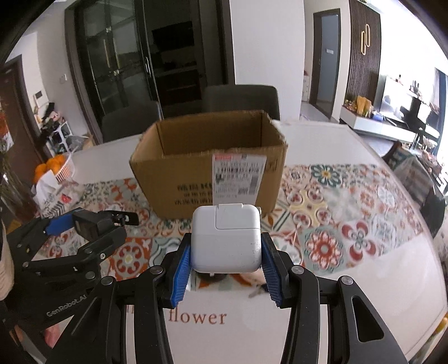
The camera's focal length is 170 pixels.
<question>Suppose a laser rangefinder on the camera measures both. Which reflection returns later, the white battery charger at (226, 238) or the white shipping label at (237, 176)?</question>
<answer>the white shipping label</answer>
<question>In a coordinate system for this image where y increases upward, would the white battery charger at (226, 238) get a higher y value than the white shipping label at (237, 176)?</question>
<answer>no</answer>
